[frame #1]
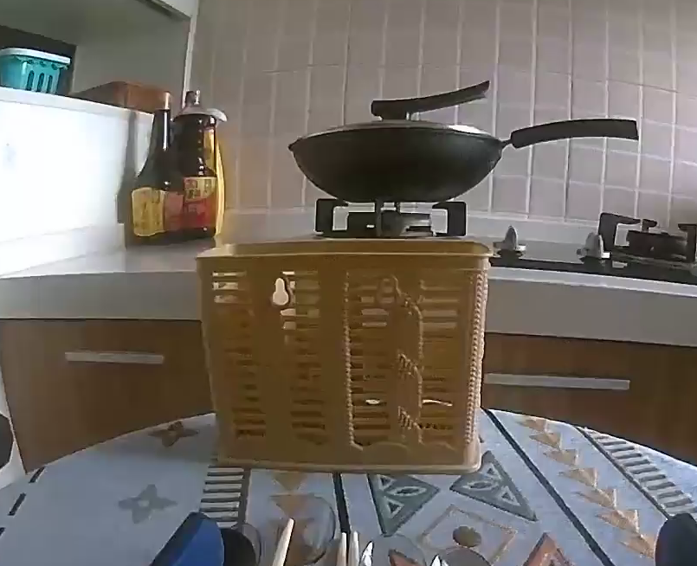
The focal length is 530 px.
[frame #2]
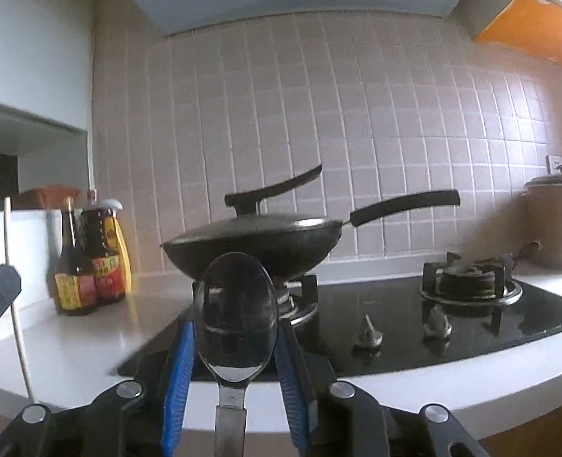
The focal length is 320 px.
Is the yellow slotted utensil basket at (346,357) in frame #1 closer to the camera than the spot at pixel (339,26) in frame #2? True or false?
true
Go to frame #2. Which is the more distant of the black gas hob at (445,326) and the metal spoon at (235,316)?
the black gas hob
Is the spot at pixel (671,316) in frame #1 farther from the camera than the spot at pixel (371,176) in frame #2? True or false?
false
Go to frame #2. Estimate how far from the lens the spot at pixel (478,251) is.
about 79.7 cm
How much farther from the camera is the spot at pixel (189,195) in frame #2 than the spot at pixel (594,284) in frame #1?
37.7 cm
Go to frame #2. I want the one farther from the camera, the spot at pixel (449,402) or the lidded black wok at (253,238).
the lidded black wok at (253,238)
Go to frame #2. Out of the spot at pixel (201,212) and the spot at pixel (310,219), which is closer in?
the spot at pixel (310,219)
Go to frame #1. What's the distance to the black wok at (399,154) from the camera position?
about 66.3 cm
